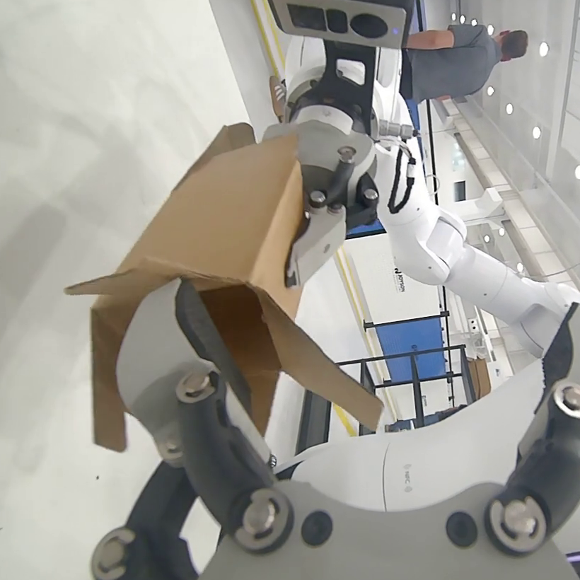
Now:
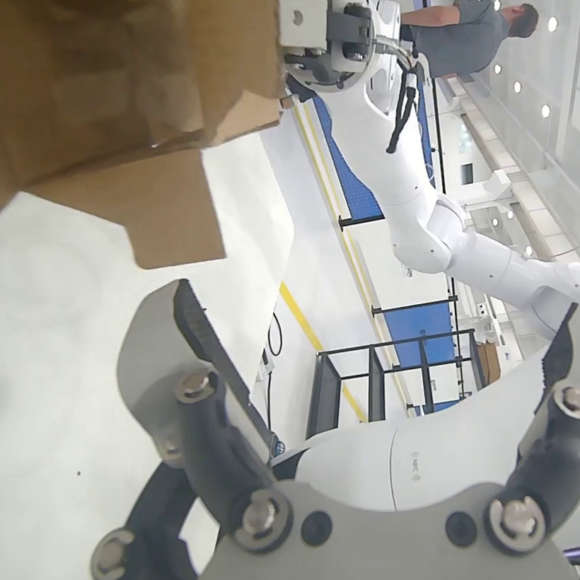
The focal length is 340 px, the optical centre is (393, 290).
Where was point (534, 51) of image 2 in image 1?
[525, 75]
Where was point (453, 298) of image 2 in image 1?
[445, 314]
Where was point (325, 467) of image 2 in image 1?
[318, 479]
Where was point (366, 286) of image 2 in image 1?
[359, 300]
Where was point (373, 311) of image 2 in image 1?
[365, 325]
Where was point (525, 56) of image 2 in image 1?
[517, 79]
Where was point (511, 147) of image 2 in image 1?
[503, 166]
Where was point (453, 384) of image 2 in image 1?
[444, 400]
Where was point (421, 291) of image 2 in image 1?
[414, 306]
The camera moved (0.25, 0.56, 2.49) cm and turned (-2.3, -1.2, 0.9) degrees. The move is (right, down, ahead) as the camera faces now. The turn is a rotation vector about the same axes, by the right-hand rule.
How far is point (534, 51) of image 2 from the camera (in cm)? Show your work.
In image 1: (525, 75)
Lens distortion: too large to triangulate
Estimated depth ~ 473.0 cm
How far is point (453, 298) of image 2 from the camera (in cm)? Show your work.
In image 1: (445, 314)
Lens distortion: small
Without the rotation = (445, 314) rotated by (2.3, 1.2, -0.9) degrees = (452, 299)
Shift in x = 452 - 453 = -1 px, too small to triangulate
Estimated depth ~ 398.8 cm
